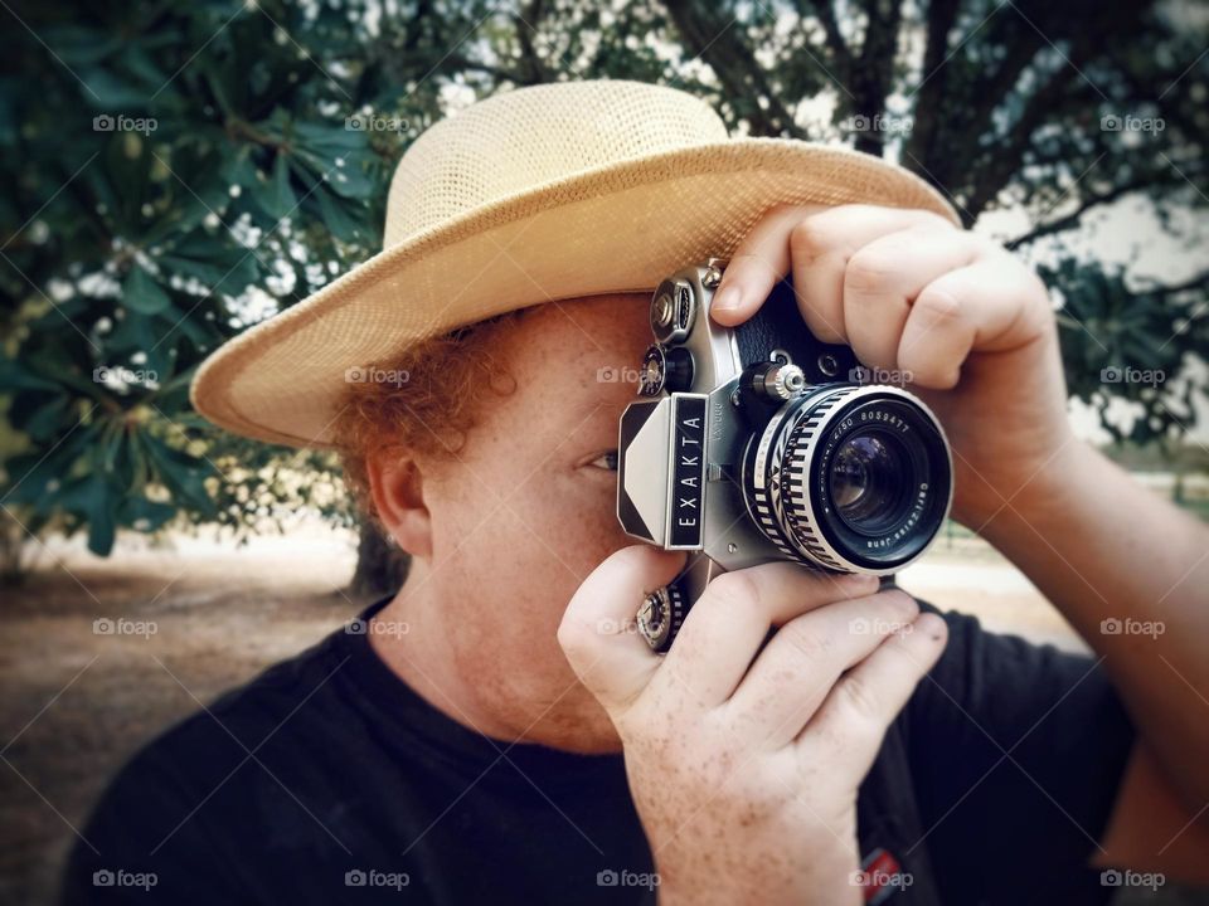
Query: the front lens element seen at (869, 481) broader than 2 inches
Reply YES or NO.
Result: NO.
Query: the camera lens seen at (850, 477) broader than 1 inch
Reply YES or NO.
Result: YES.
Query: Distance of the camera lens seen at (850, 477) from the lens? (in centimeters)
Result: It's roughly 34.6 centimeters from the lens.
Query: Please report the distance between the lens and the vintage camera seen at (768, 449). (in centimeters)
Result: Estimated at 33.0 centimeters.
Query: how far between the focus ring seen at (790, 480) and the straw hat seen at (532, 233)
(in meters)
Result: Approximately 0.125 meters.
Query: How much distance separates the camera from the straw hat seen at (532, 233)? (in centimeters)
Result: Somewhere near 35.5 centimeters.
